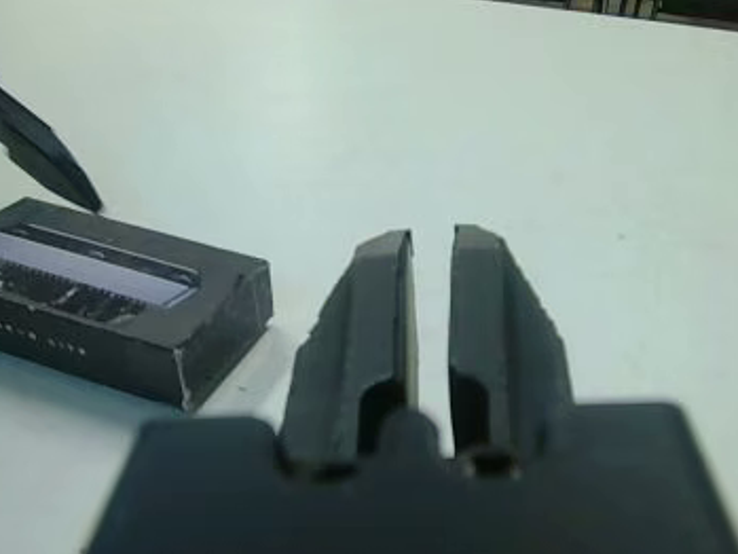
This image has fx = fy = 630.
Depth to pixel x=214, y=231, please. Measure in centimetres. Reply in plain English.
The z-distance from the camera to pixel x=214, y=231 is 30.2 cm.
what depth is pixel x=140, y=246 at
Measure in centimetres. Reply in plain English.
The distance from the camera to pixel x=140, y=246 is 24.4 cm.
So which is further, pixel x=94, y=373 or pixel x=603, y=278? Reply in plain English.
In this photo, of pixel x=94, y=373 and pixel x=603, y=278, the more distant one is pixel x=603, y=278.
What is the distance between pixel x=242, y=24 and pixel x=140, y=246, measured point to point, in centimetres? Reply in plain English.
Pixel x=242, y=24 and pixel x=140, y=246 sit about 42.0 cm from each other.
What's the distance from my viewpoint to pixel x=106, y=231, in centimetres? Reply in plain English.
Pixel x=106, y=231 sits 25.1 cm from the camera.
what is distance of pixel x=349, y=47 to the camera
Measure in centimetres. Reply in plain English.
Pixel x=349, y=47 sits 54.4 cm from the camera.
